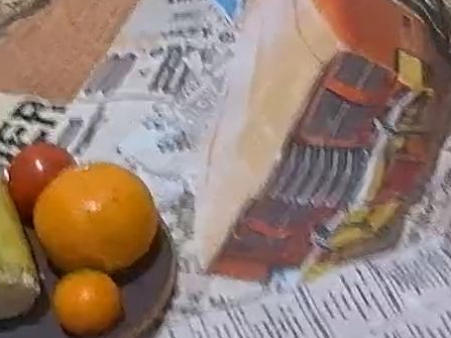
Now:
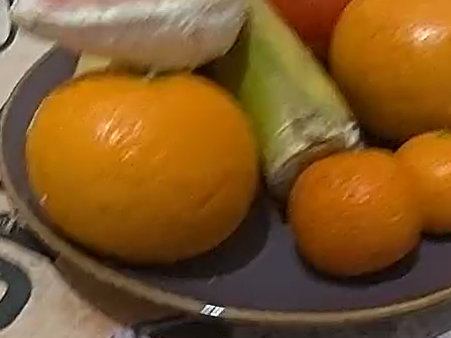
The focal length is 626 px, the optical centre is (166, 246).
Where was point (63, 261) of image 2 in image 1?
out of view
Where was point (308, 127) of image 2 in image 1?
out of view
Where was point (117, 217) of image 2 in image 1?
out of view
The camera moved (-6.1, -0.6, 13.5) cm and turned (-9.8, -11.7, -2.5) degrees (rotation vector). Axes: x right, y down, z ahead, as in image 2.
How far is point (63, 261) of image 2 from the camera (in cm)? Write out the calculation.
Same point in image 1: out of view, so can't triangulate
Estimated depth ≈ 20.2 cm
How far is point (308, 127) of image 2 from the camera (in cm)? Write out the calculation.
Same point in image 1: out of view, so can't triangulate
Estimated depth ≈ 17.1 cm
